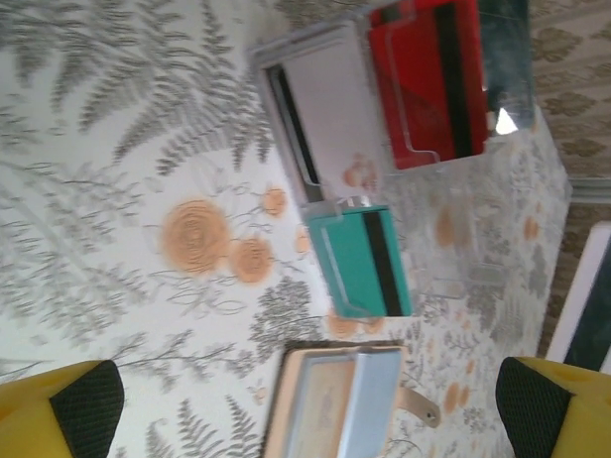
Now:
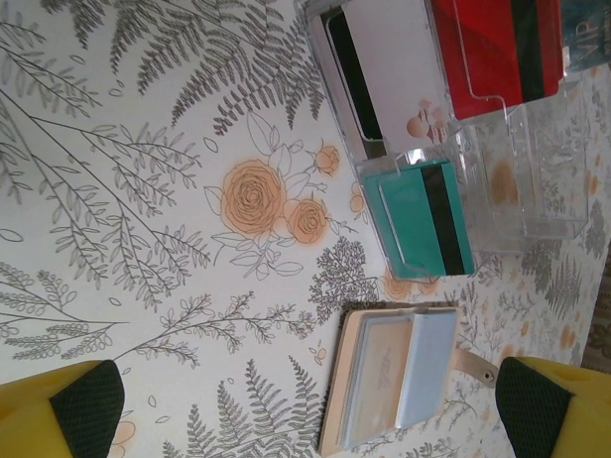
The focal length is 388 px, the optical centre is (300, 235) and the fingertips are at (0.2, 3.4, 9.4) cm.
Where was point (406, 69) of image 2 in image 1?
[345, 123]
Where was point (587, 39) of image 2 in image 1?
[509, 106]
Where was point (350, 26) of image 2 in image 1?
[294, 80]
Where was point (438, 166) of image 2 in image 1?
[377, 212]
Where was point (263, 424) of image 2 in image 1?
out of view
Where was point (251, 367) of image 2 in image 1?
[185, 407]
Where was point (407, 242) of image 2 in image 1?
[349, 283]
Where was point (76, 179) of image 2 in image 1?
[7, 215]
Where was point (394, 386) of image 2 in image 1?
[335, 427]
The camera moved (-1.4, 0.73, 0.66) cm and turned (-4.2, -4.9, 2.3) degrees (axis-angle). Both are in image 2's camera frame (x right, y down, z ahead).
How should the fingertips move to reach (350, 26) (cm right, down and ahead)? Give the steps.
In image 1: (294, 80)
Lens distortion: small
Without the rotation = (294, 80) rotated by (4.2, 4.9, -2.3) degrees = (321, 45)
Disparity in x = 321 − 350 = -29 px
Pixels from centre = 321 − 300 = 21 px
Depth = (focal length × move right − pixels from centre × move ahead) ÷ disparity = (388 × (-1.4) − 21 × 0.66) ÷ (-29) = (-543.2 − 13.86) ÷ (-29) = -557.06 ÷ (-29) = 19.2 cm
Right of the camera ≈ 2.5 cm
Down from the camera ≈ -10.5 cm
From the fingertips = (right, down, depth) − fingertips = (2.5, -10.5, 19.2) − (0.2, 3.4, 9.4) = (2.3, -13.9, 9.8) cm
Is that point where the fingertips would close? no
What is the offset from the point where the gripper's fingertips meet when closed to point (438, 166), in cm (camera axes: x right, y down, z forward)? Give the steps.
In image 1: (377, 212)
Lens distortion: small
Without the rotation = (377, 212) rotated by (4.2, 4.9, -2.3) degrees = (411, 179)
Disparity in x = 411 − 438 = -27 px
Pixels from centre = 411 − 300 = 111 px
Depth = (focal length × move right − pixels from centre × move ahead) ÷ disparity = (388 × (-1.4) − 111 × 0.66) ÷ (-27) = (-543.2 − 73.26) ÷ (-27) = -616.46 ÷ (-27) = 22.8 cm
Right of the camera = (x − centre x) × depth ÷ focal length = (438 − 300) × 22.8 ÷ 388 = 8.1 cm
Down from the camera = (y − centre y) × depth ÷ focal length = (166 − 235) × 22.8 ÷ 388 = -4.1 cm
From the fingertips = (right, down, depth) − fingertips = (8.1, -4.1, 22.8) − (0.2, 3.4, 9.4) = (7.9, -7.5, 13.4) cm
Is that point where the fingertips would close? no
